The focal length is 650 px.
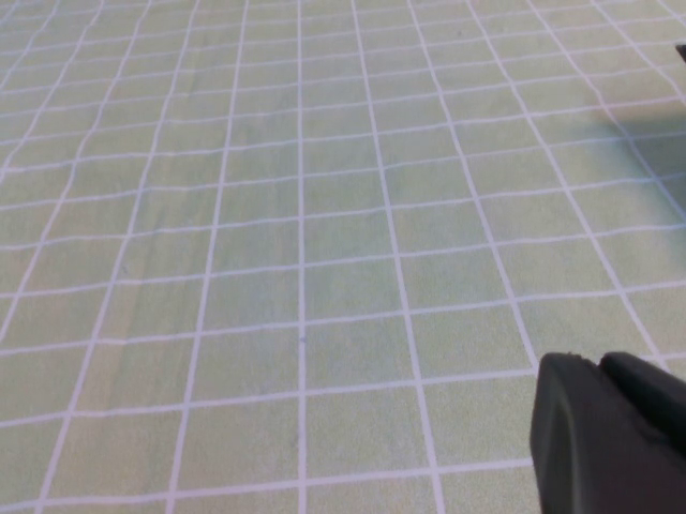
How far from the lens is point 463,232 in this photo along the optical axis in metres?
0.332

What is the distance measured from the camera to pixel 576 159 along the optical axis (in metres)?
0.370

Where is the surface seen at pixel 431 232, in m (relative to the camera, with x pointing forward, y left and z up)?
(0.335, -0.048, 0.017)

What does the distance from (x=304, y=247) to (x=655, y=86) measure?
26.1cm

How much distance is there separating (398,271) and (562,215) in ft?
0.303

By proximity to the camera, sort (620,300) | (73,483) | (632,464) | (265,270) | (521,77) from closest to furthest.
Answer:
(632,464) → (73,483) → (620,300) → (265,270) → (521,77)

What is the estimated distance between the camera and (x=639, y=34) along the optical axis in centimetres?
47.8

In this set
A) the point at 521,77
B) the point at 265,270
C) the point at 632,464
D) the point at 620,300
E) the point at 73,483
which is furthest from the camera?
the point at 521,77

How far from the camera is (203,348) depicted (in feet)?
0.954

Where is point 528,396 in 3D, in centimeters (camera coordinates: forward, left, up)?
(25.5, -7.4, -5.2)

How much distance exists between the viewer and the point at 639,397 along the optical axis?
93mm

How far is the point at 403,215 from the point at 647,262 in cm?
12.0

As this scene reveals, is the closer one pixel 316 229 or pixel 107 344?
pixel 107 344

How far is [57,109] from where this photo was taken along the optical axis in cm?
47.6

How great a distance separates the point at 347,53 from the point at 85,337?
30.8 cm

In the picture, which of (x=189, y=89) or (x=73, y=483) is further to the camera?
(x=189, y=89)

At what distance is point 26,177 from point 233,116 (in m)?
0.137

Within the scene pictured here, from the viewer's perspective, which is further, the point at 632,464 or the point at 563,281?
the point at 563,281

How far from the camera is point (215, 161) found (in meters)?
0.406

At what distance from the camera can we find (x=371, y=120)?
1.393 ft

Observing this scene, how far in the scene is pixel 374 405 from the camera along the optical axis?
0.850ft

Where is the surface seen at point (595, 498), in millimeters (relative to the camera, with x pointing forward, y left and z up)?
(69, -27, -24)

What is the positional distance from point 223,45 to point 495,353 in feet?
1.231
